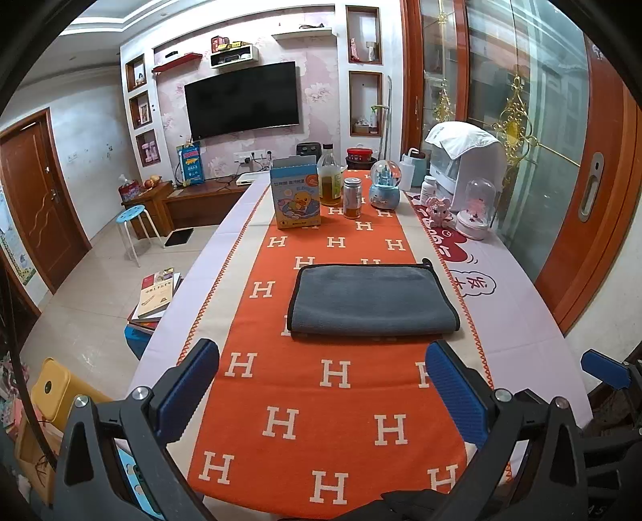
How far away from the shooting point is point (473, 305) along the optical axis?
0.44 meters

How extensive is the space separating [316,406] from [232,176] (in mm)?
2492

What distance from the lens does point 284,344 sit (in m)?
0.40

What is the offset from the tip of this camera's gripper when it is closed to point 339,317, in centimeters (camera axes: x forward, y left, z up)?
(27.6, -3.4, -4.2)

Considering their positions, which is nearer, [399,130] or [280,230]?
[280,230]

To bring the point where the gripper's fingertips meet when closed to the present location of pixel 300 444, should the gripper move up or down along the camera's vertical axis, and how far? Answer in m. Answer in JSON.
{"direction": "down", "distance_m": 0.194}

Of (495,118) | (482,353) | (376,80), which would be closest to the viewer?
(482,353)

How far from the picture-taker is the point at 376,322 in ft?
1.30

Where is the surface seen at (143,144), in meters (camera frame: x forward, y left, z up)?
(1.975, 1.980, 1.427)

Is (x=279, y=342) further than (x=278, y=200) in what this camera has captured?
No

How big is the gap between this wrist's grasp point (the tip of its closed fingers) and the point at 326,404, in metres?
0.24

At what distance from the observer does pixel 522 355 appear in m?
0.33

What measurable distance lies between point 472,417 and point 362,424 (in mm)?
274

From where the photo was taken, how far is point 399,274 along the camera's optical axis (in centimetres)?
50.6

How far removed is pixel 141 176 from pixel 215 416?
3025 mm

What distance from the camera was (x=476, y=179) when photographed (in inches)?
21.95

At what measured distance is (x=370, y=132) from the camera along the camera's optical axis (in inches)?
78.40

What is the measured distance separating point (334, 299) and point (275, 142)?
7.168ft

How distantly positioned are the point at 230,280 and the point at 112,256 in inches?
101.49

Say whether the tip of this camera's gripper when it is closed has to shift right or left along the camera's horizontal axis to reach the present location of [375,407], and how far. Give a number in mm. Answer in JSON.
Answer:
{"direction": "right", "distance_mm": 79}

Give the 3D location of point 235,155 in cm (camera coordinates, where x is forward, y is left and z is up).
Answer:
(221.6, 85.6, 118.1)

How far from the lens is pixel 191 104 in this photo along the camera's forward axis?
1.78 meters

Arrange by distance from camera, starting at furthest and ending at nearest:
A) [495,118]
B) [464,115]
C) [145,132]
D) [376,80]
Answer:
[145,132] > [376,80] > [464,115] > [495,118]

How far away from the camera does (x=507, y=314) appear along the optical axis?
0.41m

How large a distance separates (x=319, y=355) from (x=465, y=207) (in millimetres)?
587

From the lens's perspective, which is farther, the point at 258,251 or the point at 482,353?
the point at 258,251

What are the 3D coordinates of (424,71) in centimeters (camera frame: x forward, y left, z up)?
(109.7, -68.6, 130.4)
